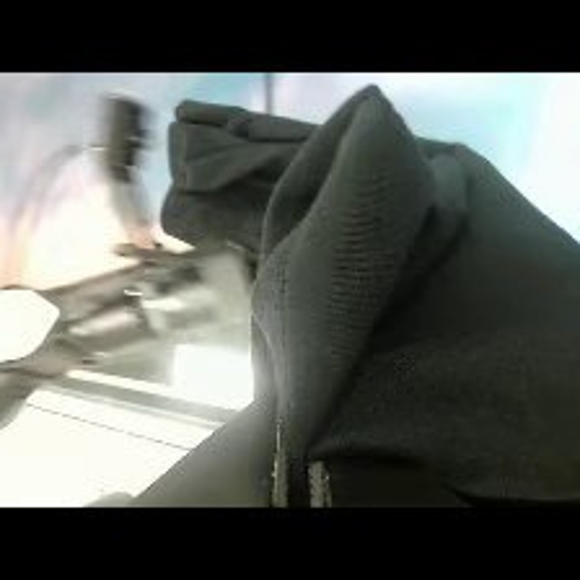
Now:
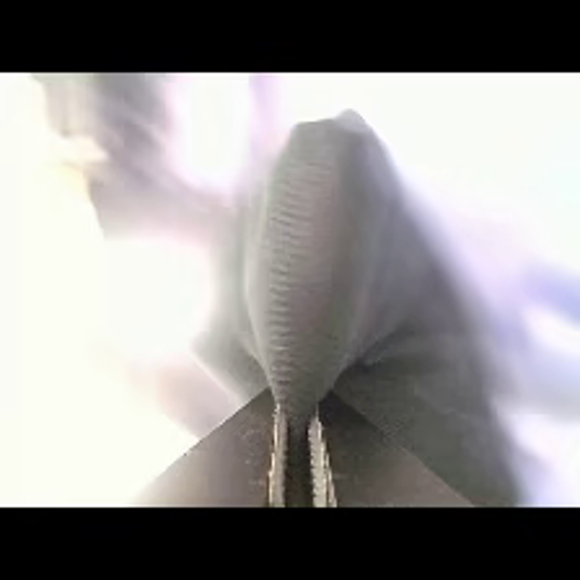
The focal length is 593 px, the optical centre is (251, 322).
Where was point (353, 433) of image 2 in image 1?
on the gripper
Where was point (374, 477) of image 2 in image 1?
on the gripper
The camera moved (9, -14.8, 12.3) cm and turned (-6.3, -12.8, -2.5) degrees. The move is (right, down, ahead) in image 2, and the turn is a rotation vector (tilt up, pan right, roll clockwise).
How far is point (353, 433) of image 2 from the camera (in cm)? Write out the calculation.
Match in image 1: it moves with the camera, so can't triangulate
Estimated depth: about 13.6 cm
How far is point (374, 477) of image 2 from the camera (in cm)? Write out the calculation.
Match in image 1: it moves with the camera, so can't triangulate
Estimated depth: about 11.5 cm
